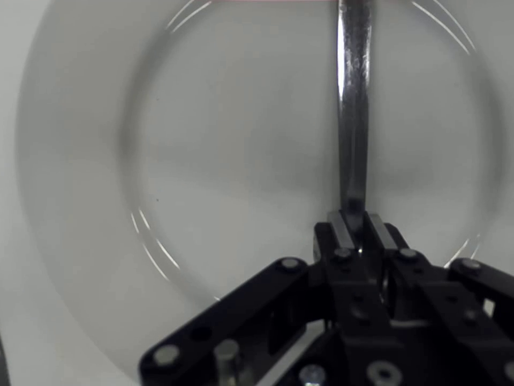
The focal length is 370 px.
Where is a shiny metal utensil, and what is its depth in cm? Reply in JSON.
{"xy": [354, 106], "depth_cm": 16.9}
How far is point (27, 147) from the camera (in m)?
0.171
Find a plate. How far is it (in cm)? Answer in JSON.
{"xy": [77, 134], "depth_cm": 17.7}
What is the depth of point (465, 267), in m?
0.120
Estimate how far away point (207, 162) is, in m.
0.179
